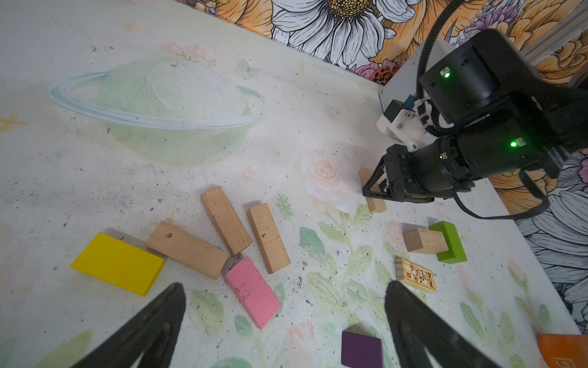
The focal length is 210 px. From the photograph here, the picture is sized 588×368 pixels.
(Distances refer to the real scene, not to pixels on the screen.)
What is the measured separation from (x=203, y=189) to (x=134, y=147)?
92mm

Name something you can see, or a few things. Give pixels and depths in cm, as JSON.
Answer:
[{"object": "short tan block", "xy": [425, 240], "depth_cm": 32.5}, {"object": "pink block", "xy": [253, 291], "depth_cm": 21.2}, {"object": "green block", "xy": [450, 242], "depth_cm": 34.8}]

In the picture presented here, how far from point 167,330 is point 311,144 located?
323 millimetres

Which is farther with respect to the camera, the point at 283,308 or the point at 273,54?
the point at 273,54

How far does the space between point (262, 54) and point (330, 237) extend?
0.377 metres

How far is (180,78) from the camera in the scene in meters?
0.326

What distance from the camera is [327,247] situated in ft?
0.938

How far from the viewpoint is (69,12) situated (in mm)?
301

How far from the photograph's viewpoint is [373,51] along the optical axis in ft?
1.869

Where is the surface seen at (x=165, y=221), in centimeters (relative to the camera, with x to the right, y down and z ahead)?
(-13.1, 4.5, 22.4)

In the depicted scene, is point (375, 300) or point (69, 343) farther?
point (375, 300)

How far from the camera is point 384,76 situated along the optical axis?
0.637m

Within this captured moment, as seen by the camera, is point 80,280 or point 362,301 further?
point 362,301

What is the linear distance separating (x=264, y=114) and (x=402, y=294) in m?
0.324

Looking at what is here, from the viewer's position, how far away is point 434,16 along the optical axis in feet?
1.672

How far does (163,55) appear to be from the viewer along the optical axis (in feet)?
1.095

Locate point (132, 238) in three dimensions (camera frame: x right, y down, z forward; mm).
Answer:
(-153, 57, 206)

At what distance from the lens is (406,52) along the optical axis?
57.8 centimetres
